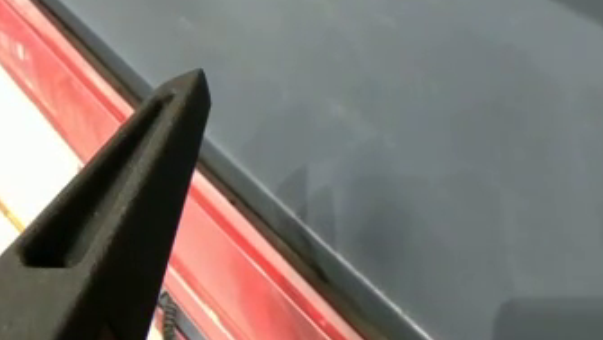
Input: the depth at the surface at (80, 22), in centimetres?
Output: approximately 24.5 centimetres
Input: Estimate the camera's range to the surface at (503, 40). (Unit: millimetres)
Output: approximately 210 millimetres
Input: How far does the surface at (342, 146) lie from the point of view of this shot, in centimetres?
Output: approximately 18.9 centimetres
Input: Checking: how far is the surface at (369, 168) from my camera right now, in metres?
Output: approximately 0.183 metres
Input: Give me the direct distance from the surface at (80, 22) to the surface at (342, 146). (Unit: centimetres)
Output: approximately 12.6 centimetres
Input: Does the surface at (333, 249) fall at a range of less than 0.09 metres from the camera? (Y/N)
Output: N
